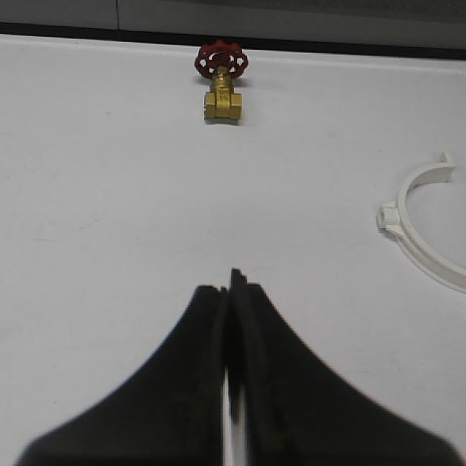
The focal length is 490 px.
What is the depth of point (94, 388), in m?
0.303
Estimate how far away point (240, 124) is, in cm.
46.8
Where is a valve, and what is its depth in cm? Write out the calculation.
Location: (220, 62)
Opposite edges: (219, 116), (222, 40)
Span in pixels = √((222 − 219)² + (116 − 40)²) = 76 px
Real span ≈ 7.4 cm
Depth = focal length × real span / span in pixels = 490 × 7.4 / 76 = 47.7 cm
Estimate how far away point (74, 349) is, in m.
0.318
